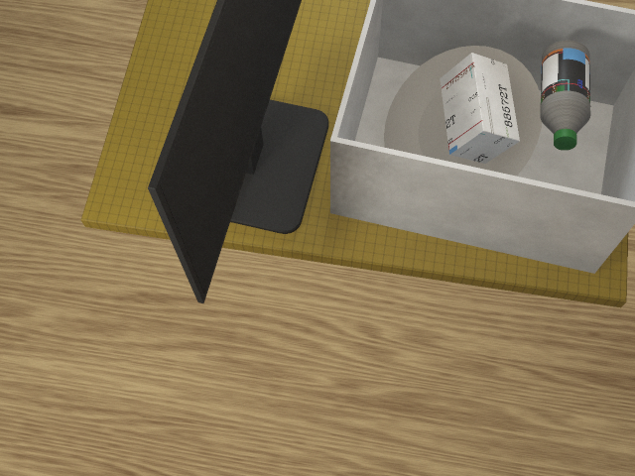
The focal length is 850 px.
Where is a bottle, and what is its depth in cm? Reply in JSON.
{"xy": [566, 91], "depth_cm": 113.1}
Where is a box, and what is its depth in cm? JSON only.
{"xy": [478, 109], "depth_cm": 113.4}
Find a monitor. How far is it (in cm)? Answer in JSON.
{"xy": [228, 138], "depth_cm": 104.9}
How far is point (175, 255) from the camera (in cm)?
201.0
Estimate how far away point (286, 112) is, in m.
1.34
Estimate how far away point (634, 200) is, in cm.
107.6
